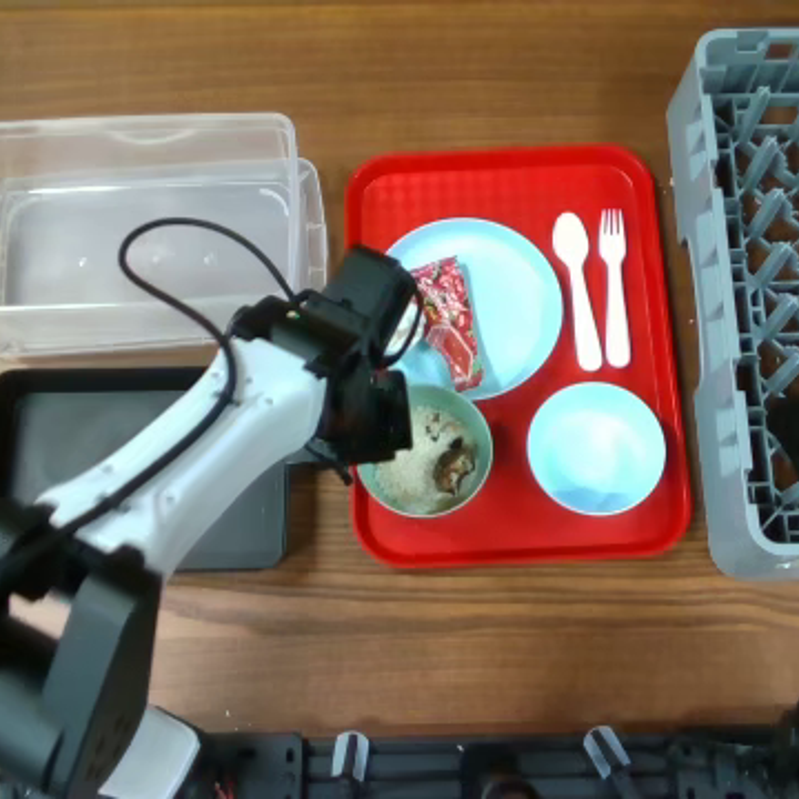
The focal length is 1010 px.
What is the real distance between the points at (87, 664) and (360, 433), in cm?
33.8
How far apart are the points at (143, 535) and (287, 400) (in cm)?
13.0
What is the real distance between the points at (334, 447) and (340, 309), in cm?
12.7
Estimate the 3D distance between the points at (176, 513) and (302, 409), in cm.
12.0
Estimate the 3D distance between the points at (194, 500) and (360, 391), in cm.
17.8
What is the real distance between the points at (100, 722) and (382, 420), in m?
0.375
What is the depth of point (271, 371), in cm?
56.6
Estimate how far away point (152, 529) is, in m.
0.457
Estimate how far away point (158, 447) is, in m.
0.499
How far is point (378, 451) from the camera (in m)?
0.769
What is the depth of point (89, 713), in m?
0.431
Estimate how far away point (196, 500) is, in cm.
48.9
